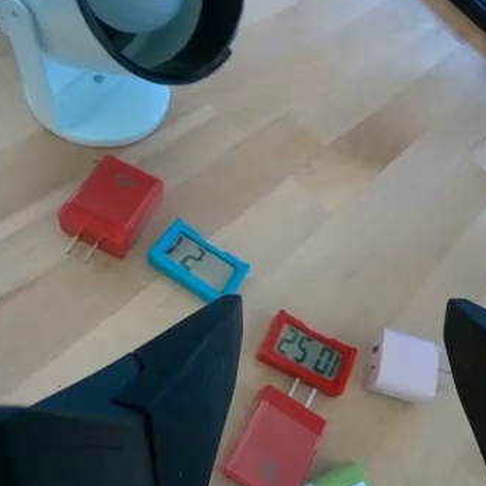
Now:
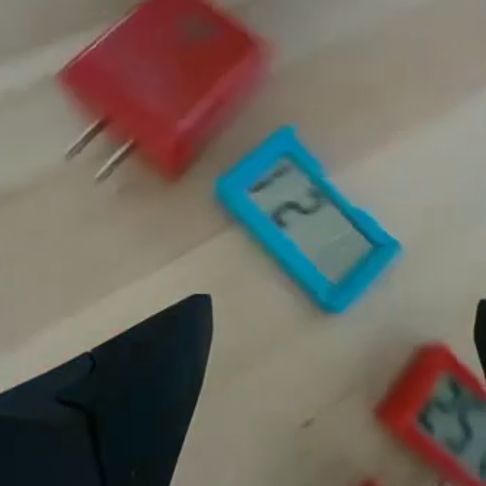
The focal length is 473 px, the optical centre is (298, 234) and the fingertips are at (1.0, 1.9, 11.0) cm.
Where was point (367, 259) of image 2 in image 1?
[233, 276]
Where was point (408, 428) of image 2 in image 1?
[271, 354]
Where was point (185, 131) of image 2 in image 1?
[128, 229]
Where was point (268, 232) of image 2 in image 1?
[181, 272]
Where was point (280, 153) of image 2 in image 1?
[178, 232]
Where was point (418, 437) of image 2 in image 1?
[278, 358]
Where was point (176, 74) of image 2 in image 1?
[119, 202]
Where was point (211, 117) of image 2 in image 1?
[140, 220]
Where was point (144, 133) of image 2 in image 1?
[106, 234]
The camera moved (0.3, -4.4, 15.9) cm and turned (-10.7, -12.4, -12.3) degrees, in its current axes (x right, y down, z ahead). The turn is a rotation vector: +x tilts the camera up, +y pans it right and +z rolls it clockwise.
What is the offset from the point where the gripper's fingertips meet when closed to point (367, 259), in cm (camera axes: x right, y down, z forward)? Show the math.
Match in image 1: (233, 276)
Lens distortion: small
Without the rotation = (233, 276) rotated by (10.7, 12.4, 12.3) degrees = (337, 184)
Shift in y = 184 - 259 = -75 px
Pixels from centre = 184 - 234 = -50 px
Depth = (focal length * move down - pixels from centre * move ahead) / shift = (473 * (-4.4) - (-50) * 15.9) / (-75) = (-2081.2 - (-795)) / (-75) = -1286.2 / (-75) = 17.1 cm
Right of the camera = (x - centre x) * depth / focal length = (367 - 298) * 17.1 / 473 = 2.5 cm
Down from the camera = (y - centre y) * depth / focal length = (259 - 234) * 17.1 / 473 = 0.9 cm
From the fingertips = (right, down, depth) - fingertips = (2.5, 0.9, 17.1) - (1.0, 1.9, 11.0) = (1.5, -1.0, 6.1) cm
Would closing now pinch that exact spot? no
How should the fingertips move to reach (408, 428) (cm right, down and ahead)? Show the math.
Match in image 1: (271, 354)
Lens distortion: small
Without the rotation = (271, 354) rotated by (10.7, 12.4, 12.3) degrees = (358, 267)
Shift in y = 267 - 428 = -161 px
Pixels from centre = 267 - 234 = 33 px
Depth = (focal length * move down - pixels from centre * move ahead) / shift = (473 * (-4.4) - 33 * 15.9) / (-161) = (-2081.2 - 524.7) / (-161) = -2605.9 / (-161) = 16.2 cm
Right of the camera = (x - centre x) * depth / focal length = (408 - 298) * 16.2 / 473 = 3.8 cm
Down from the camera = (y - centre y) * depth / focal length = (428 - 234) * 16.2 / 473 = 6.6 cm
From the fingertips = (right, down, depth) - fingertips = (3.8, 6.6, 16.2) - (1.0, 1.9, 11.0) = (2.8, 4.7, 5.2) cm
Would closing now pinch that exact spot? no
